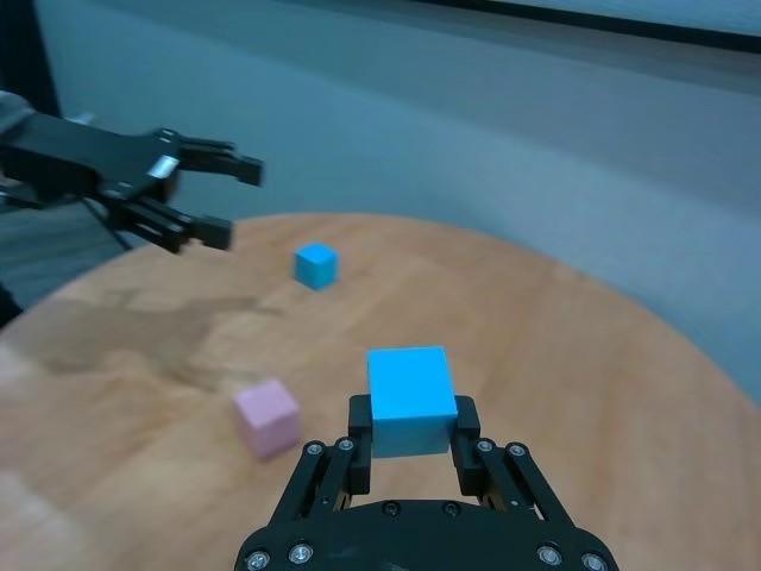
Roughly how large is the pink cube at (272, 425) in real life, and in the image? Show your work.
Physical size ≈ 4.3 cm
Edges: (256, 385), (282, 449)
Apparent size = √((282 - 256)² + (449 - 385)²) = 69 px
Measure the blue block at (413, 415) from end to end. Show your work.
Physical size ≈ 4.0 cm
Edges: (410, 347), (416, 455)
Apparent size = √((416 - 410)² + (455 - 347)²) = 108 px
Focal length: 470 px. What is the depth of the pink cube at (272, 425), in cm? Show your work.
Distance from the camera = focal length · physical size / apparent size = 470 · 4.3 / 69 = 29.3 cm
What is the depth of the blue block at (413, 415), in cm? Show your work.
Distance from the camera = focal length · physical size / apparent size = 470 · 4.0 / 108 = 17.4 cm
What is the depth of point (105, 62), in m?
1.401
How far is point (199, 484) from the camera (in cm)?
26.7
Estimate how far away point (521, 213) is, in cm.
57.2
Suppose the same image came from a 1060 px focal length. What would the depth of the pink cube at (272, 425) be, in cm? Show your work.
Distance from the camera = focal length · physical size / apparent size = 1060 · 4.3 / 69 = 66.1 cm
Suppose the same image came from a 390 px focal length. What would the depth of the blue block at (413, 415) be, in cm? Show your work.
Distance from the camera = focal length · physical size / apparent size = 390 · 4.0 / 108 = 14.4 cm
